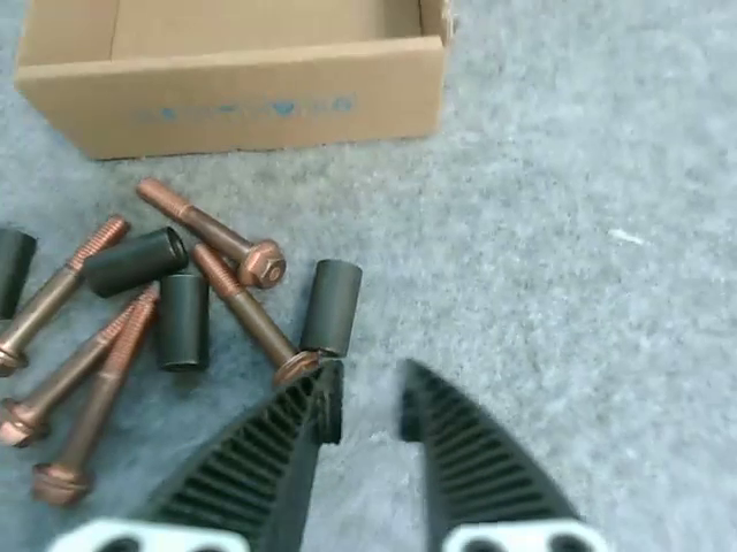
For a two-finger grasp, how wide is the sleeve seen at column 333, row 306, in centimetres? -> 1.7
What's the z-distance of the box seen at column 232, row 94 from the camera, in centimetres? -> 18.9
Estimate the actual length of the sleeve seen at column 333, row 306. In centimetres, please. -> 3.4
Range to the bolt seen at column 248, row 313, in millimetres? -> 194
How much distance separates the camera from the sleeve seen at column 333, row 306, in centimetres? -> 18.7
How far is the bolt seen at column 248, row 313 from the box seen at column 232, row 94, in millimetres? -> 80
